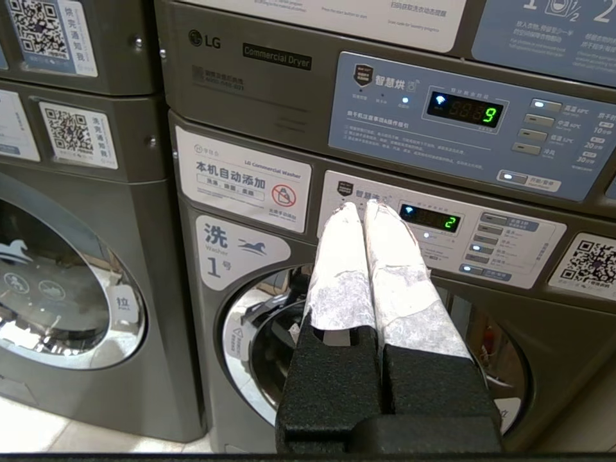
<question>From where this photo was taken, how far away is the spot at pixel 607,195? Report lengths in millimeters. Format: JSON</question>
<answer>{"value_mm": 430}</answer>
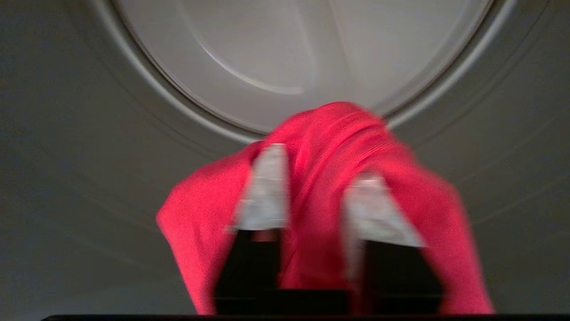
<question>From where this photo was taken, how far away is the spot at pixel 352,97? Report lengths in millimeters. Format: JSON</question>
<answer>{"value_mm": 553}</answer>
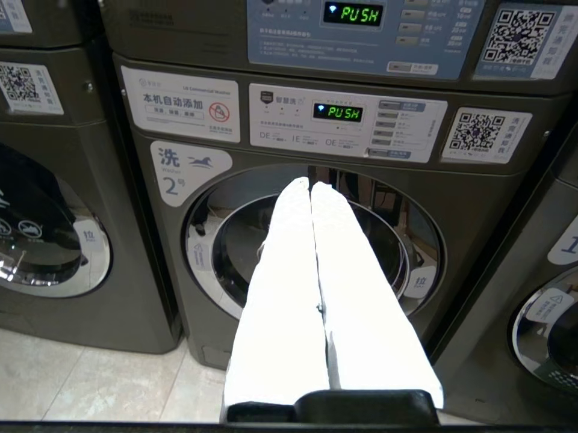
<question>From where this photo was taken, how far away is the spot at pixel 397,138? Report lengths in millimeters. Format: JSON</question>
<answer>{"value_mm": 596}</answer>
